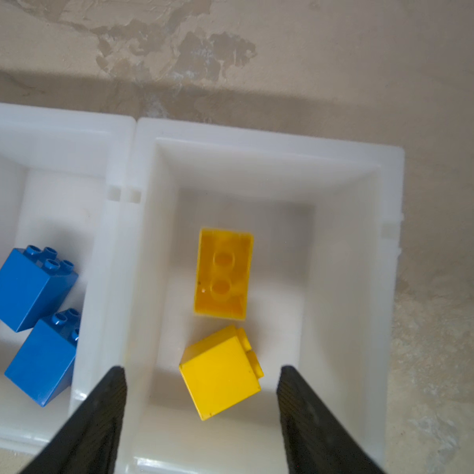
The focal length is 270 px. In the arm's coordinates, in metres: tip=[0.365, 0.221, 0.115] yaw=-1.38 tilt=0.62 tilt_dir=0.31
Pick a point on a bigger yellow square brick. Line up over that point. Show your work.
Bigger yellow square brick: at (221, 371)
Where the gripper would land: (208, 338)
Offset right in the picture ≈ 0.007 m
Offset up in the picture ≈ -0.016 m
Picture right, in the arm's axes = (cos(yaw), sin(yaw)) = (cos(-1.38), sin(-1.38)) = (0.190, -0.982)
Picture up, in the arm's axes = (-sin(yaw), cos(yaw)) = (0.982, 0.190)
Move = offset right × picture right + offset up × picture up = 0.007 × (0.190, -0.982) + (-0.016) × (0.982, 0.190) = (-0.014, -0.010) m
Target = tip + move = (0.365, 0.221) + (-0.014, -0.010) = (0.351, 0.211) m
Distance to move = √((-0.014)² + (-0.010)²) = 0.017 m
Lined up before moving (within 0.02 m)? 0.017 < 0.02, so yes
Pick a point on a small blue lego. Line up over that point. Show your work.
Small blue lego: at (34, 282)
Where the gripper would land: (208, 338)
Offset right in the picture ≈ -0.108 m
Offset up in the picture ≈ 0.032 m
Picture right, in the arm's axes = (cos(yaw), sin(yaw)) = (cos(-1.38), sin(-1.38)) = (0.190, -0.982)
Picture up, in the arm's axes = (-sin(yaw), cos(yaw)) = (0.982, 0.190)
Move = offset right × picture right + offset up × picture up = -0.108 × (0.190, -0.982) + 0.032 × (0.982, 0.190) = (0.011, 0.112) m
Target = tip + move = (0.365, 0.221) + (0.011, 0.112) = (0.376, 0.333) m
Distance to move = √(0.011² + 0.112²) = 0.113 m
Lined up before moving (within 0.02 m)? 0.113 ≥ 0.02, so no
